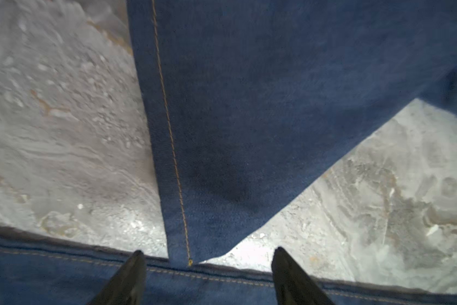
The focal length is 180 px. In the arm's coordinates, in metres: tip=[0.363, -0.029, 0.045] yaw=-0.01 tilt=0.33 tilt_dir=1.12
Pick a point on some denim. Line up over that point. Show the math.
Denim: at (9, 276)
Where the gripper would land: (199, 226)
Error right in the image ≈ -0.122 m
Error up in the image ≈ -0.025 m
Image right, in the arm's axes = (cos(yaw), sin(yaw)) = (cos(-0.01), sin(-0.01)) = (1.000, -0.010)
Image up, in the arm's axes = (-sin(yaw), cos(yaw)) = (0.010, 1.000)
Move = error right * image right + error up * image up = -0.122 * (1.000, -0.010) + (-0.025) * (0.010, 1.000) = (-0.122, -0.024) m
New position = tip + move = (0.363, -0.029) + (-0.122, -0.024) = (0.241, -0.053) m
Length of the move = sqrt((-0.122)^2 + (-0.024)^2) = 0.124 m
Lined up already (within 0.02 m)? 0.124 >= 0.02, so no
